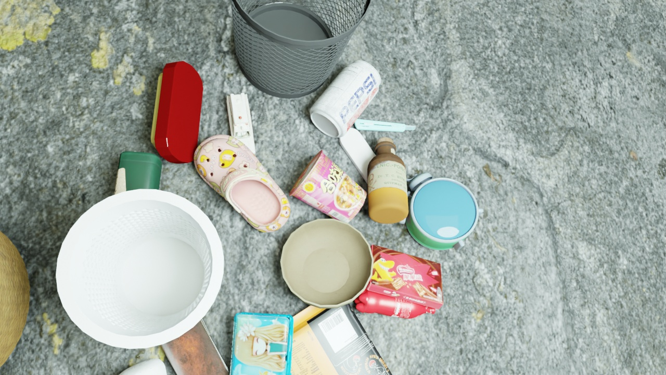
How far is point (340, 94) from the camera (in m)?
0.838
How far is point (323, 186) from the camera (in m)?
0.778
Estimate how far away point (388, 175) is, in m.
0.809
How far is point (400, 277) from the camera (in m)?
0.819
